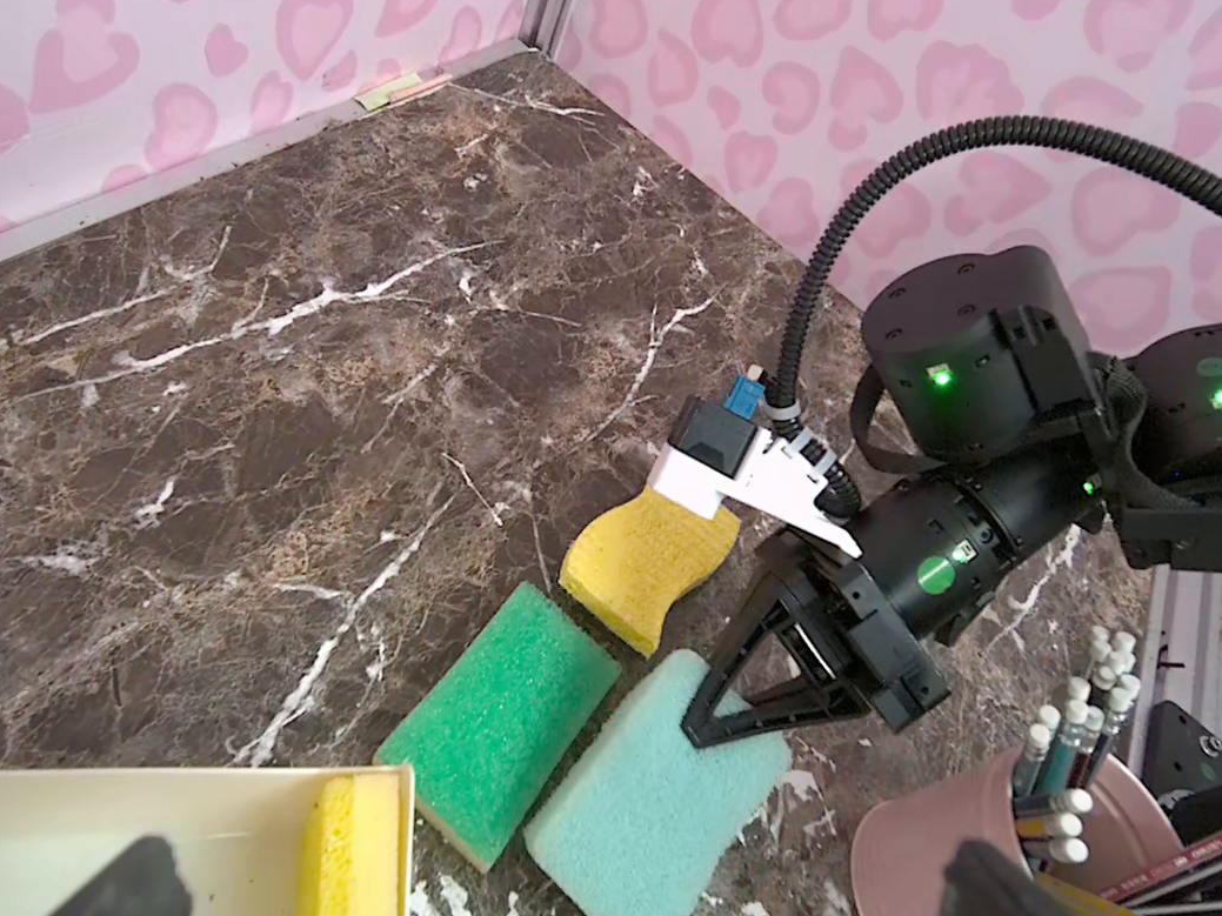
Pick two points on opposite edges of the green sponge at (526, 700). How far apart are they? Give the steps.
Physical size ≈ 11.2 cm
Endpoints: (426, 818), (584, 633)
Apparent size = √((584 - 426)² + (818 - 633)²) = 243 px
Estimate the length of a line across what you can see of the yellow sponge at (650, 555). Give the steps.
Physical size ≈ 6.4 cm
Endpoints: (599, 516), (693, 588)
Apparent size = √((693 - 599)² + (588 - 516)²) = 118 px
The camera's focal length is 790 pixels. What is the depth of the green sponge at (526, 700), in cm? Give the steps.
Distance = focal length · physical size / apparent size = 790 · 11.2 / 243 = 36.4 cm
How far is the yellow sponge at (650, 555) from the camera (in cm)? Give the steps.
Distance = focal length · physical size / apparent size = 790 · 6.4 / 118 = 42.8 cm
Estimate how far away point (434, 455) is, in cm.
46.5
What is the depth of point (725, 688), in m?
0.349
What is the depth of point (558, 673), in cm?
39.4
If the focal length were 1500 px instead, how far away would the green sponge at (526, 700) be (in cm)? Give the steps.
Distance = focal length · physical size / apparent size = 1500 · 11.2 / 243 = 69.1 cm
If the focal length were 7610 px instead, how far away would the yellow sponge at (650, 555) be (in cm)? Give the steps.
Distance = focal length · physical size / apparent size = 7610 · 6.4 / 118 = 412.7 cm
